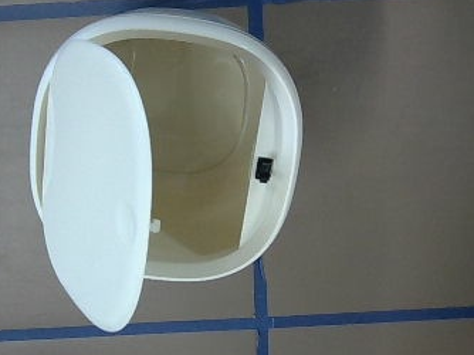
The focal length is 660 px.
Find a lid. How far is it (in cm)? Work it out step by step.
Location: (98, 176)
Opposite edges: (92, 321), (102, 47)
Span in the image = √((102 - 92)² + (321 - 47)²) = 274 px
True span ≈ 11.1 cm
Distance from the camera = focal length × true span / span in the image = 660 × 11.1 / 274 = 26.7 cm
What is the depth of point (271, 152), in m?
0.319
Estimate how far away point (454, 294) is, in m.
0.496
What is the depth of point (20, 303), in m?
0.497
